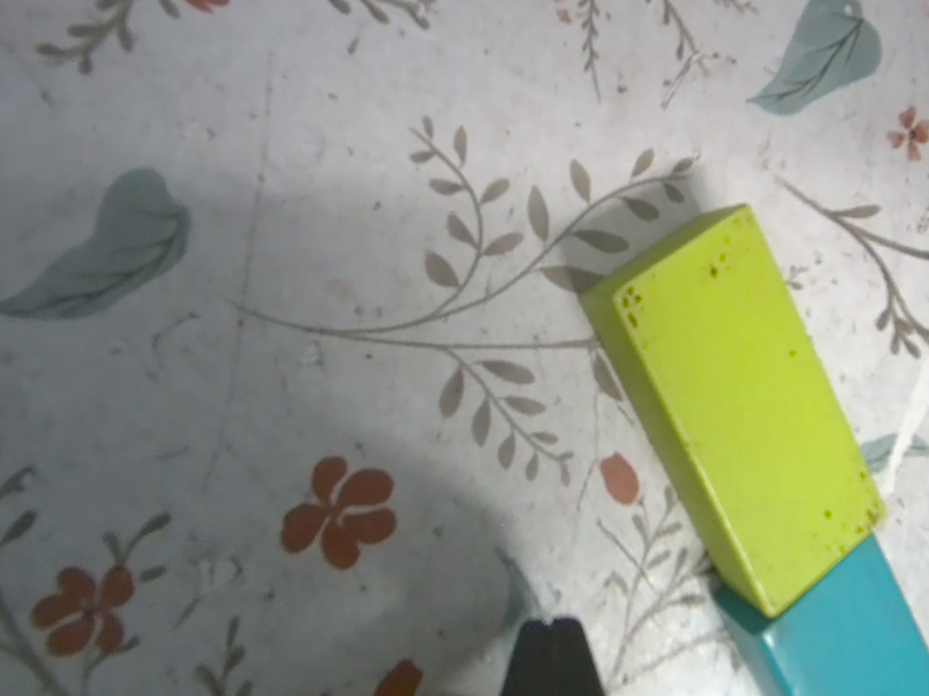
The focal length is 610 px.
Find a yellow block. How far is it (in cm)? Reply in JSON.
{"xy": [694, 313], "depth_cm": 9.8}
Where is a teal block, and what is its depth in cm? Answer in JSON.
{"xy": [839, 658], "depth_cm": 10.7}
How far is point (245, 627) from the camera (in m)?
0.093
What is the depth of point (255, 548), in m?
0.093
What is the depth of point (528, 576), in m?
0.105
